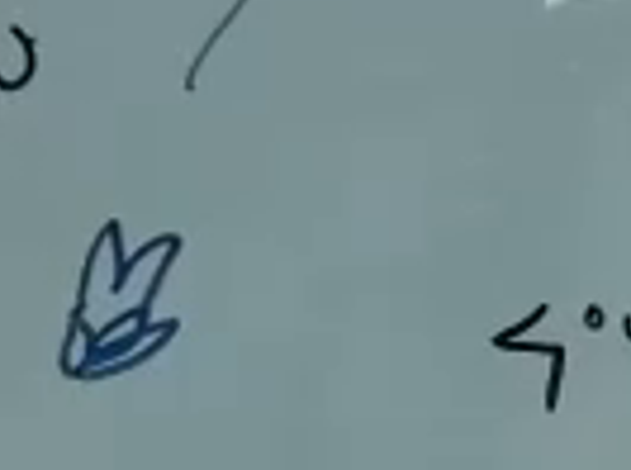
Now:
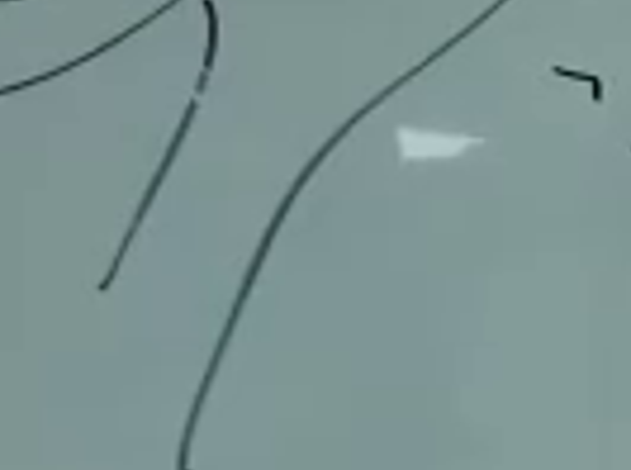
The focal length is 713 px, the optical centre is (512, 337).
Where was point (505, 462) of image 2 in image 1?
[432, 124]
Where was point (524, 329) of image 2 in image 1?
[469, 40]
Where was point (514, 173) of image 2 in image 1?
out of view
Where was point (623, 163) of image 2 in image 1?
out of view
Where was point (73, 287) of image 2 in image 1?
out of view
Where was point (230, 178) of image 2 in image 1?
out of view
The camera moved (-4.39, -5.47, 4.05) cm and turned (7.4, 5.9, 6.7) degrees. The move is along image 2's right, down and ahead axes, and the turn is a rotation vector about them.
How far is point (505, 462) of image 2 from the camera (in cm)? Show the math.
In image 1: (432, 124)
Lens distortion: small
With the camera's turn undone = (432, 124) rotated by (-7.4, -5.9, -6.7) degrees = (341, 233)
Parallax in y = 233 − 462 = -229 px
Pixels from centre = 233 − 337 = -104 px
Depth = (focal length × move down − pixels from centre × move ahead) ÷ parallax = (713 × (-5.47) − (-104) × 4.05) ÷ (-229) = (-3900.11 − (-421.2)) ÷ (-229) = -3478.91 ÷ (-229) = 15.2 cm
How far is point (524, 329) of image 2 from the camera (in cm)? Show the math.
In image 1: (469, 40)
Lens distortion: too large to triangulate
Estimated depth ≈ 16.3 cm
